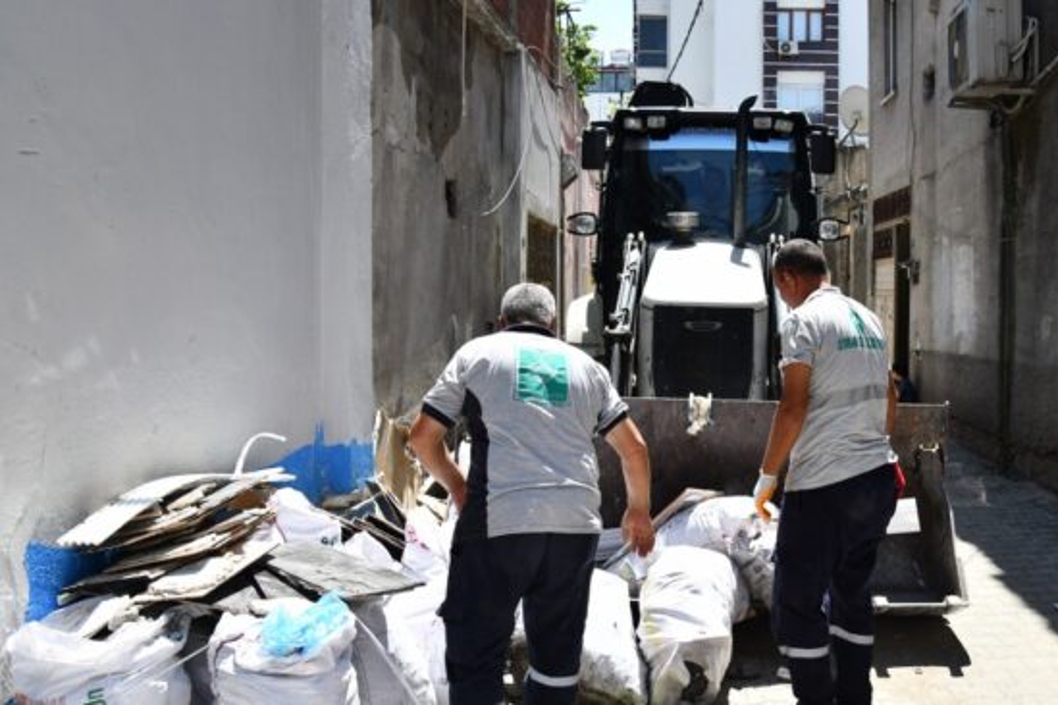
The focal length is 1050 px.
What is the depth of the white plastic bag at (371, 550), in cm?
414.8
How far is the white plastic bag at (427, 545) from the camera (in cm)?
423.4
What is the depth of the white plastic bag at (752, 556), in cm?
454.3
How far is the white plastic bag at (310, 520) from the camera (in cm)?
402.3
